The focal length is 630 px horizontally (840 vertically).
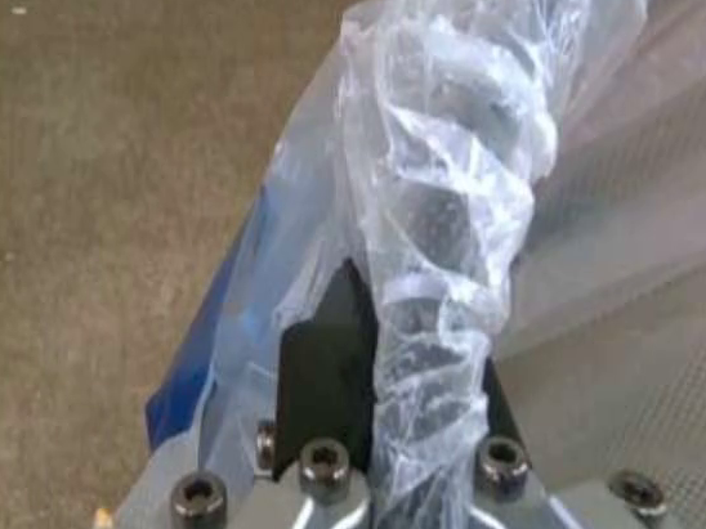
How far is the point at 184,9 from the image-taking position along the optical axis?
669 mm

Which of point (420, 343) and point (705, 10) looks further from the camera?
point (705, 10)

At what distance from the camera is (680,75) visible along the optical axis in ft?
0.56

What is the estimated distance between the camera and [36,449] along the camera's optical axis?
1.393ft

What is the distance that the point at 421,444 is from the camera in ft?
0.35

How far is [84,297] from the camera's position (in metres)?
0.49

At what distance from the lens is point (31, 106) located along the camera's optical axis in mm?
556

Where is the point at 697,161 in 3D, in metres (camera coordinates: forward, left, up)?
(0.188, -0.099, 0.022)

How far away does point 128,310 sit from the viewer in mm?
492

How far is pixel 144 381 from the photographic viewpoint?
1.541ft

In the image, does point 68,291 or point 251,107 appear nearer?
point 68,291

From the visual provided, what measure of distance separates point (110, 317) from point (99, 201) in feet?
0.29

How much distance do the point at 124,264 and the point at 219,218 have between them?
9.0 cm

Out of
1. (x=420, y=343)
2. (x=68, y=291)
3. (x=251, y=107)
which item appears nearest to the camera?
(x=420, y=343)

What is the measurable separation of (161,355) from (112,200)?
125 mm

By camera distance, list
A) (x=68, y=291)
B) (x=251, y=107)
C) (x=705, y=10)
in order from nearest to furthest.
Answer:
1. (x=705, y=10)
2. (x=68, y=291)
3. (x=251, y=107)

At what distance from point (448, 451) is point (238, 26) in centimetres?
62.7

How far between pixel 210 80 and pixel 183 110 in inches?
1.70

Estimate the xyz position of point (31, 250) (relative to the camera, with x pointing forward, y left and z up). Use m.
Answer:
(0.493, 0.260, 0.009)

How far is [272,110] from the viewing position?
63.5 centimetres

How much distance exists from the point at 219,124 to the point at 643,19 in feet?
1.64

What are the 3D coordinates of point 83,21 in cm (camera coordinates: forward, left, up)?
(62.2, 27.0, 18.2)

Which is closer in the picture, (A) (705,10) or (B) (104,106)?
(A) (705,10)
